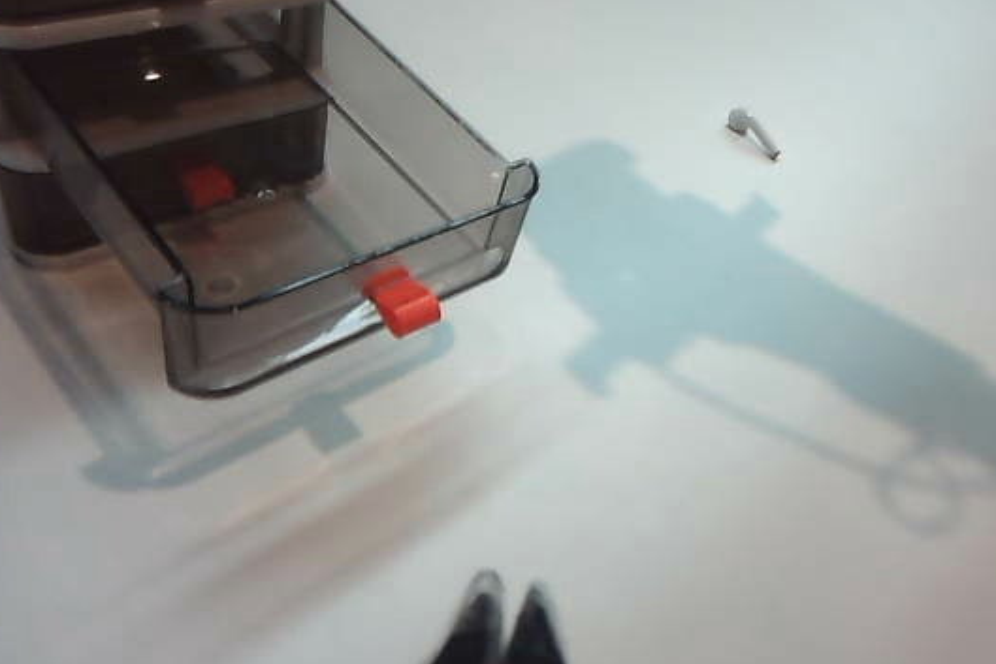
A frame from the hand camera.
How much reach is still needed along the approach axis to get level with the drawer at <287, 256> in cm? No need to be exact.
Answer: 26 centimetres
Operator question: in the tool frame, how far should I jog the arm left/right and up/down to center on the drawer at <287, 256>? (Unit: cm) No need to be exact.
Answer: Left 12 centimetres, down 9 centimetres
